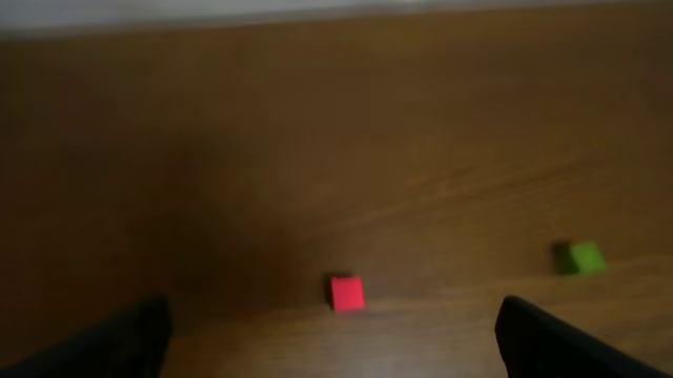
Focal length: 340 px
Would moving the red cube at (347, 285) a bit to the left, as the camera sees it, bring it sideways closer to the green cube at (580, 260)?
no
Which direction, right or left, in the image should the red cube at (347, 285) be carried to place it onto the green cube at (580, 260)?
right
